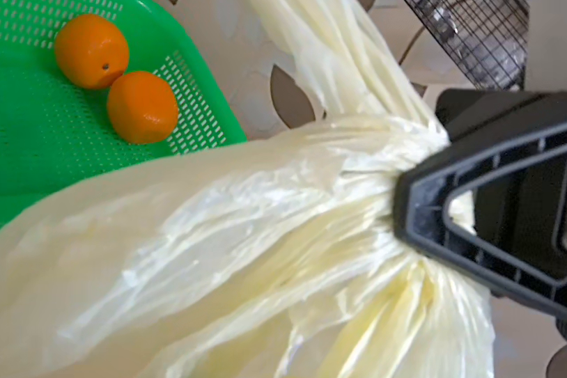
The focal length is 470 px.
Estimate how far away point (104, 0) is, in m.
0.509
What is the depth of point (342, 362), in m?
0.111
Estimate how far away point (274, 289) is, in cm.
11.1
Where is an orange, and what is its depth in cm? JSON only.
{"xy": [90, 40], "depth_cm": 49.1}
